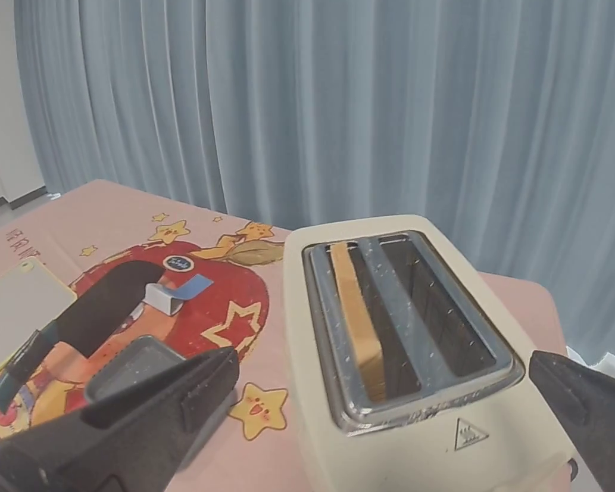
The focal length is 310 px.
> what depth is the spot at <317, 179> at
1075 millimetres
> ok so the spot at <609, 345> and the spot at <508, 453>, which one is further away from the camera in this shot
the spot at <609, 345>
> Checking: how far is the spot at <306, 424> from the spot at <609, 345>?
1367 millimetres
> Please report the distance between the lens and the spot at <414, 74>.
729 millimetres
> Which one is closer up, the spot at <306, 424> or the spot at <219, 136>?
the spot at <306, 424>
